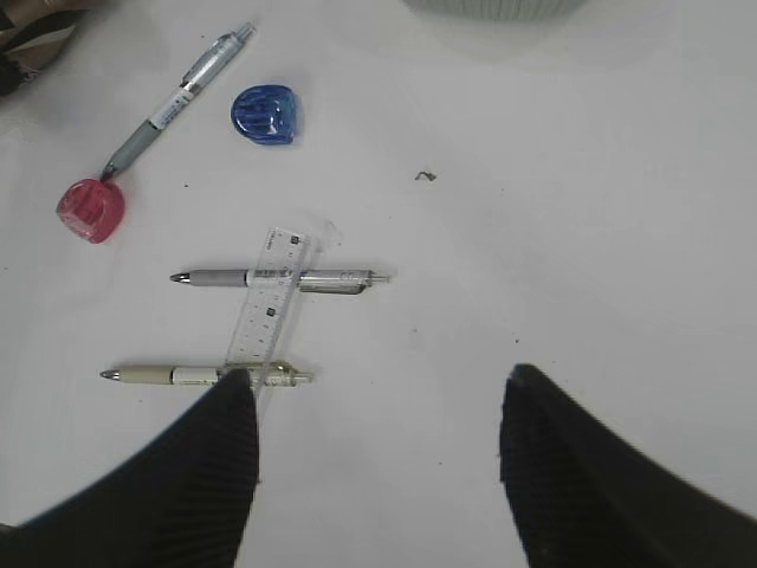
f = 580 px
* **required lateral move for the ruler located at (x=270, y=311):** Left
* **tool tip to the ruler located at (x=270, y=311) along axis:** 24 centimeters
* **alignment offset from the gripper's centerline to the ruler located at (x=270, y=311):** Left: 7 centimeters / down: 12 centimeters
